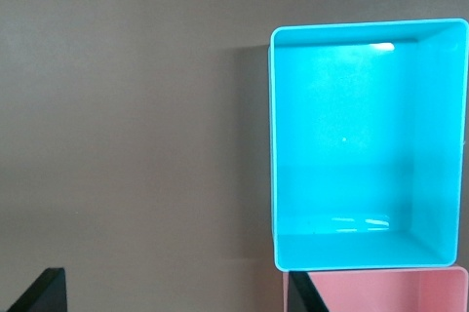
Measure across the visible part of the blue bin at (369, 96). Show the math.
True span ≈ 31.6 cm
Edge pixels: (368, 23), (374, 267)
Span in pixels = √((374 - 368)² + (267 - 23)²) = 244 px
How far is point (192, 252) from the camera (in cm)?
61.0
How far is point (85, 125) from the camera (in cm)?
58.9
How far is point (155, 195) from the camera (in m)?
0.600
